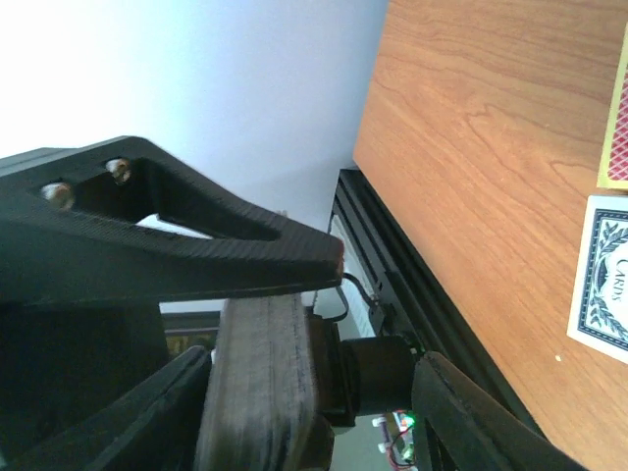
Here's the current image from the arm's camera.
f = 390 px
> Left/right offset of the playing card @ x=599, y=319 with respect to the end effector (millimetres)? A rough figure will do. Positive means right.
116
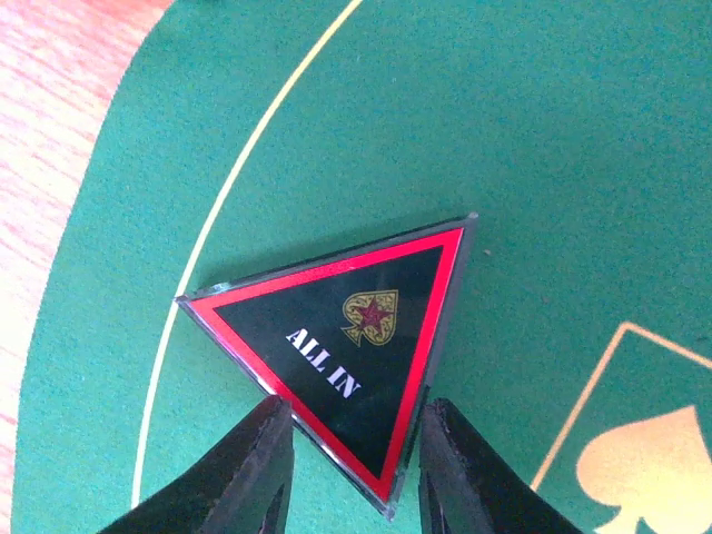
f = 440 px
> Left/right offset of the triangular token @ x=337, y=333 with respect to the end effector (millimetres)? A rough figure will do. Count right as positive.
-5
